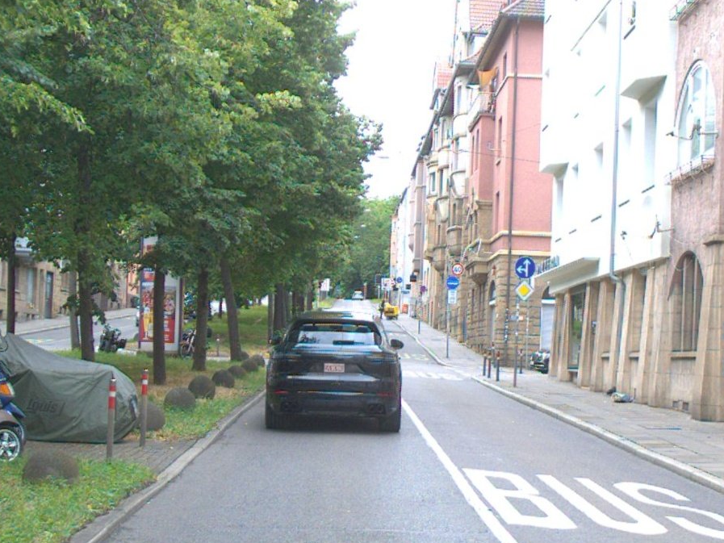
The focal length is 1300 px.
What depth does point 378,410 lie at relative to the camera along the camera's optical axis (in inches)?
708

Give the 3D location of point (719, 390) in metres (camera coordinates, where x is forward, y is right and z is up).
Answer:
(23.37, 6.45, -2.04)

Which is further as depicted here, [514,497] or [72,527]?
[514,497]

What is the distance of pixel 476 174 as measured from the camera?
62871mm

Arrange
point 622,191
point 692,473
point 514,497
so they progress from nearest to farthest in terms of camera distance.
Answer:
point 514,497, point 692,473, point 622,191

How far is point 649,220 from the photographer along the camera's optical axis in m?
26.9

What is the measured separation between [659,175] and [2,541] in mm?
21843

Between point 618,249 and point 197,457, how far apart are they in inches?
738

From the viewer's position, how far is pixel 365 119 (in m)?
33.0

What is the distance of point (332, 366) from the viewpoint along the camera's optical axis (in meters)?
17.8

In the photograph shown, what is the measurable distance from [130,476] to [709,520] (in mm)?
5160

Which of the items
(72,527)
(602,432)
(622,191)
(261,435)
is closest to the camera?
(72,527)

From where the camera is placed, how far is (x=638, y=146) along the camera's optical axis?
29.7 m

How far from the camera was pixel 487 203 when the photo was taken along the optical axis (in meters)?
61.1

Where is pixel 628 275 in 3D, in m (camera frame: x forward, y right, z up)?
(31.17, 6.38, -0.10)

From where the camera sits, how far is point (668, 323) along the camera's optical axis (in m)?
27.0

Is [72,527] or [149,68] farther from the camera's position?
[149,68]

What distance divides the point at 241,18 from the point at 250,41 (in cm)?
36

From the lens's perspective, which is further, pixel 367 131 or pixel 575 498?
pixel 367 131

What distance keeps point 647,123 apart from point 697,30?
140 inches

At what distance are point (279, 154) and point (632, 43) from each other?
9076 millimetres

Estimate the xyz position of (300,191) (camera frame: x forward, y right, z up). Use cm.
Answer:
(2683, -126, 157)

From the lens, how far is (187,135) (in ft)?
54.4
